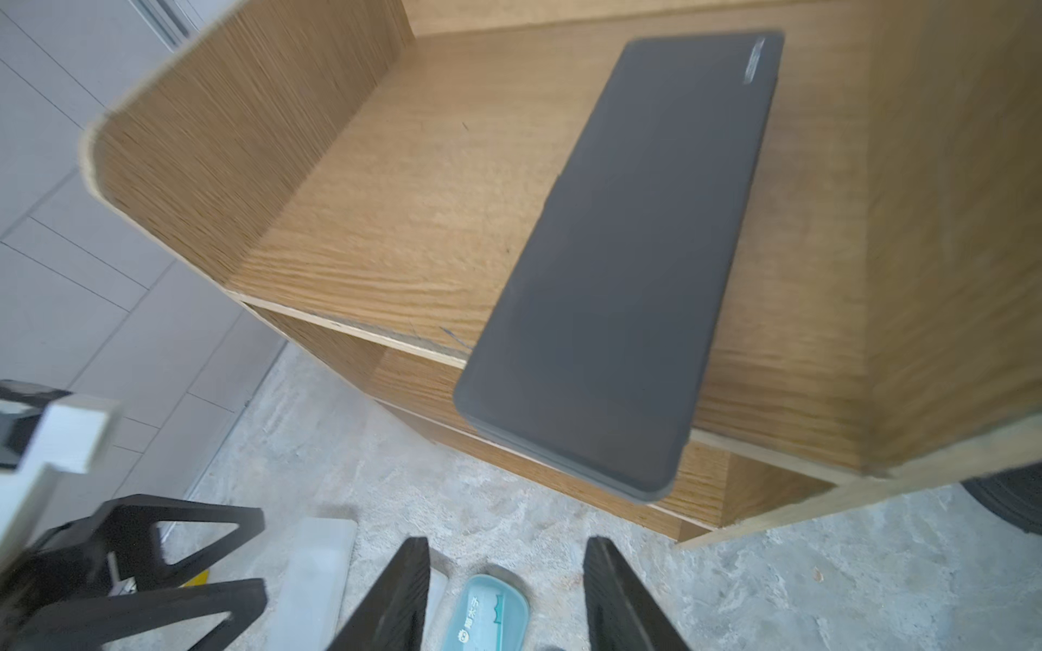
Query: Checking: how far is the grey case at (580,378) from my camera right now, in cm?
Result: Approximately 11.4 centimeters.
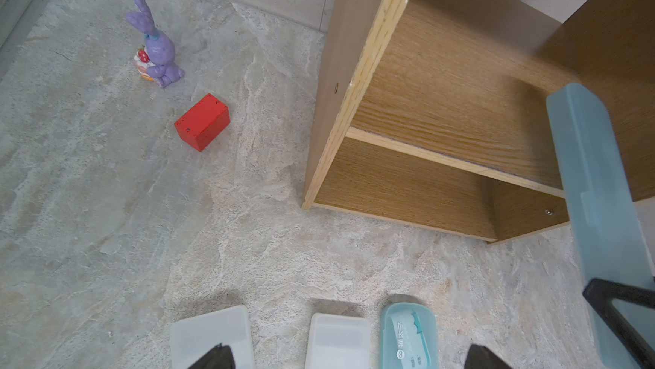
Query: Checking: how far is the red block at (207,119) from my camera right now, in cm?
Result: Approximately 29.7 centimeters.
